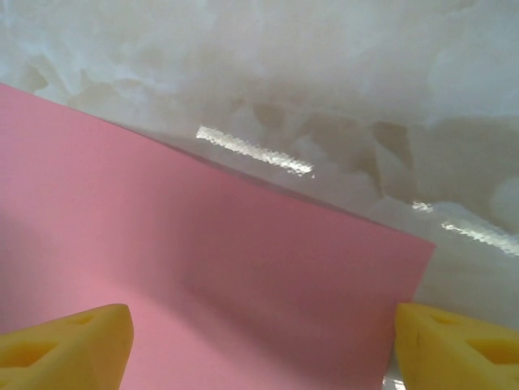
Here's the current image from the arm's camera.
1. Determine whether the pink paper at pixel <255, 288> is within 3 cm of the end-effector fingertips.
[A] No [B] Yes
[B]
